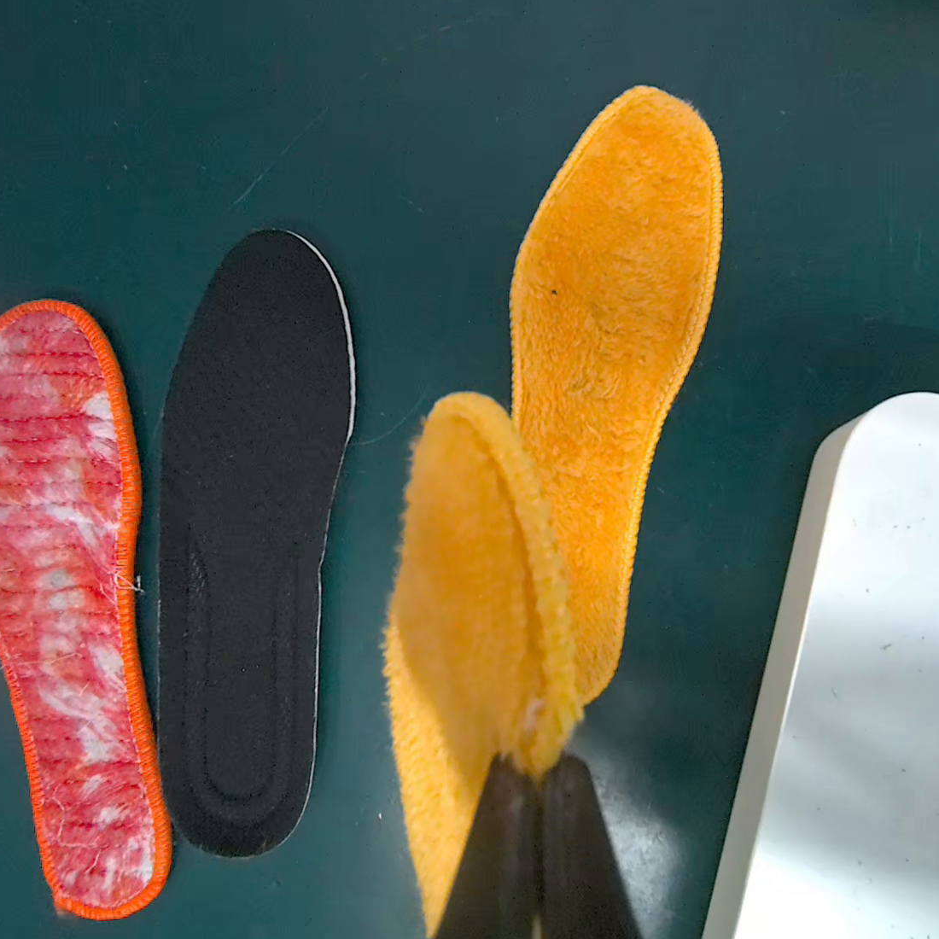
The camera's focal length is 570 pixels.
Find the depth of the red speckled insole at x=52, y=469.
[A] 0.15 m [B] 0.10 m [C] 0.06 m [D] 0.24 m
D
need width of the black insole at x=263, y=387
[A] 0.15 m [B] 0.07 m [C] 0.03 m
B
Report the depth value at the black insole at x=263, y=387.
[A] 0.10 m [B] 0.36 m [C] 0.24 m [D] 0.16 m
C
